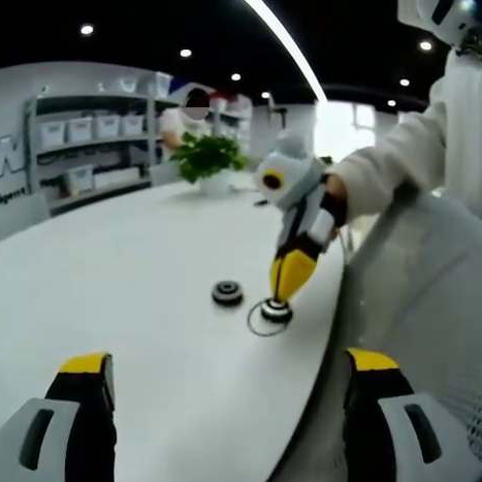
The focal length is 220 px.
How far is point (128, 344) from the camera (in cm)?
22.7
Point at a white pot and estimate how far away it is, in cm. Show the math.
Pixel: (214, 186)
Endpoints: (199, 187), (229, 182)
Size in pixels = sqrt((229 - 199)^2 + (187 - 182)^2) = 30 px
Actual size ≈ 13.9 cm
Depth = focal length * actual size / size in pixels = 220 * 13.9 / 30 = 101.9 cm
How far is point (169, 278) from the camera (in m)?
0.36
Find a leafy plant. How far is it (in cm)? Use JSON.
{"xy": [204, 155], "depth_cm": 87.4}
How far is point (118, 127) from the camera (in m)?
1.90
